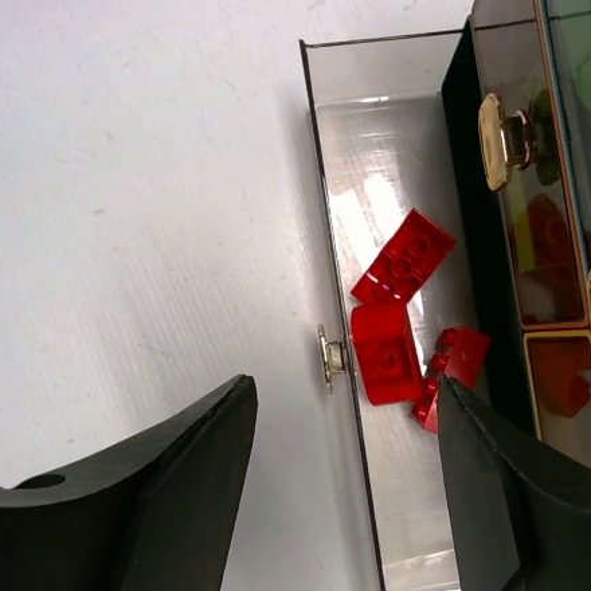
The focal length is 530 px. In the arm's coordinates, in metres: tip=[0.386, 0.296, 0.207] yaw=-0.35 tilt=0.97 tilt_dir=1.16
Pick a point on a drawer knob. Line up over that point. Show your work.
Drawer knob: pixel (333, 355)
Spot straight below the gripper: (335, 378)
Offset right in the image: about -0.002 m
Offset up in the image: about 0.013 m
Image right, in the arm's axes = (cos(yaw), sin(yaw)) = (cos(-0.35), sin(-0.35)) = (0.939, -0.343)
Image up, in the arm's axes = (-sin(yaw), cos(yaw)) = (0.343, 0.939)
Move = offset right * image right + offset up * image up = -0.002 * (0.939, -0.343) + 0.013 * (0.343, 0.939) = (0.003, 0.013) m
Target = tip + move = (0.386, 0.296) + (0.003, 0.013) = (0.389, 0.309) m
Distance to move = sqrt(0.003^2 + 0.013^2) = 0.013 m
Lined up to begin with (within 0.02 m)? 0.013 < 0.02, so yes
